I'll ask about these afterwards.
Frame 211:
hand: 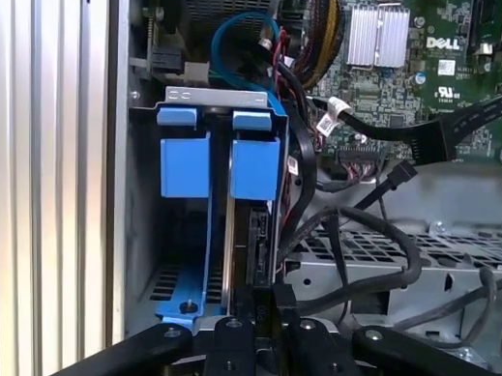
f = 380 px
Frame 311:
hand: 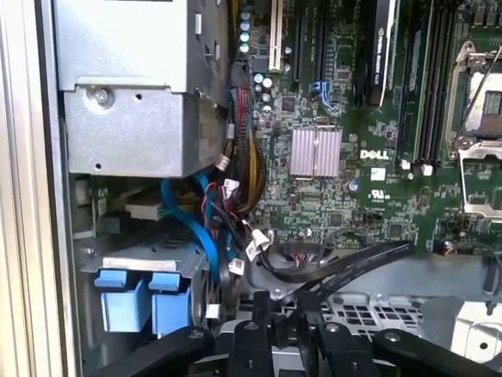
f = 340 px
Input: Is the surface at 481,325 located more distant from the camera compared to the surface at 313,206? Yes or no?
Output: no
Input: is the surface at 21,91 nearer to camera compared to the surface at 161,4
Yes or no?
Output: no
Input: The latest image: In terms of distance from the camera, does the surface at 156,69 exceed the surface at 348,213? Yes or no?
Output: no
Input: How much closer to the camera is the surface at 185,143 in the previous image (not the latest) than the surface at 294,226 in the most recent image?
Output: 16.3 cm
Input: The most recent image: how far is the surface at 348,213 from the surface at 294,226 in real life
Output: around 5.4 cm
